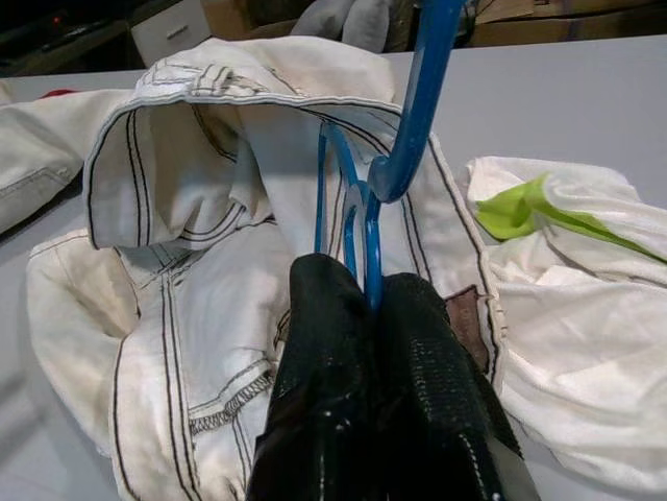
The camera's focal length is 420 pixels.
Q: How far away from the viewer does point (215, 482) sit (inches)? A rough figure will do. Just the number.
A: 7
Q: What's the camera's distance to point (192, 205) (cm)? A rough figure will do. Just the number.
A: 25
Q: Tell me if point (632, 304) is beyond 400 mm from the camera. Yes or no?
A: No
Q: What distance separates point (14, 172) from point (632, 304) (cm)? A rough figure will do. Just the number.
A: 53
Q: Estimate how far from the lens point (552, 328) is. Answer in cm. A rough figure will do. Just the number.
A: 22
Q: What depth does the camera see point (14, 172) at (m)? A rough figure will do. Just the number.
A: 0.42
